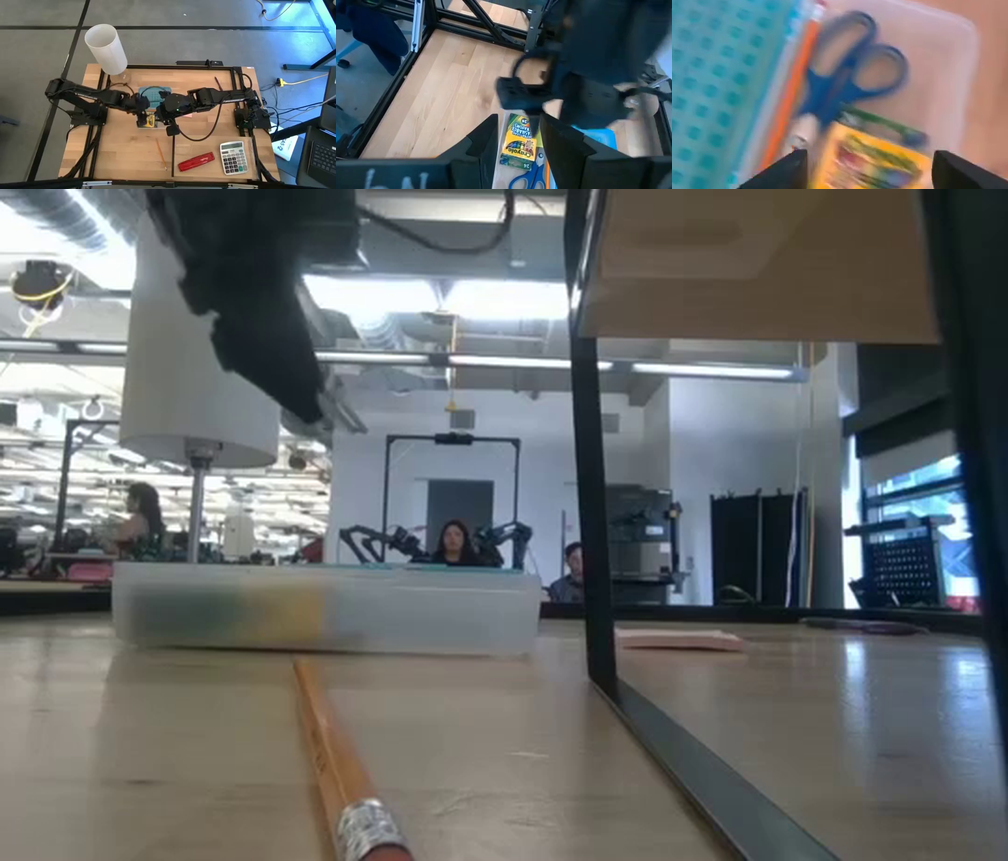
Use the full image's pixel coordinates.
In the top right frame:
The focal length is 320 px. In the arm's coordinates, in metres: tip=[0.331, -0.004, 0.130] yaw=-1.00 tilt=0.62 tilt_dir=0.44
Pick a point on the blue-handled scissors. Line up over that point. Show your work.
Blue-handled scissors: at (853, 66)
Going straight down, the gripper lands at: (842, 182)
Error right in the image ≈ 0.011 m
Error up in the image ≈ 0.093 m
Image right, in the arm's axes = (cos(yaw), sin(yaw)) = (cos(-1.00), sin(-1.00)) = (0.540, -0.841)
Image up, in the arm's axes = (-sin(yaw), cos(yaw)) = (0.841, 0.540)
Move = error right × image right + error up × image up = 0.011 × (0.540, -0.841) + 0.093 × (0.841, 0.540) = (0.084, 0.041) m
Goal = tip + move = (0.331, -0.004) + (0.084, 0.041) = (0.415, 0.037) m
Length of the move = √(0.084² + 0.041²) = 0.093 m
Lined up before the move (within 0.02 m)? 0.093 ≥ 0.02, so no
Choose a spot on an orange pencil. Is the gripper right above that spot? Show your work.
Orange pencil: at (787, 94)
Going straight down, the gripper lands at: (842, 182)
Error right in the image ≈ -0.041 m
Error up in the image ≈ 0.066 m
Image right, in the arm's axes = (cos(yaw), sin(yaw)) = (cos(-1.00), sin(-1.00)) = (0.540, -0.841)
Image up, in the arm's axes = (-sin(yaw), cos(yaw)) = (0.841, 0.540)
Move = error right × image right + error up × image up = -0.041 × (0.540, -0.841) + 0.066 × (0.841, 0.540) = (0.033, 0.070) m
Goal = tip + move = (0.331, -0.004) + (0.033, 0.070) = (0.364, 0.066) m
Length of the move = √(0.033² + 0.070²) = 0.077 m
Lined up (within 0.02 m)? 0.077 ≥ 0.02, so no
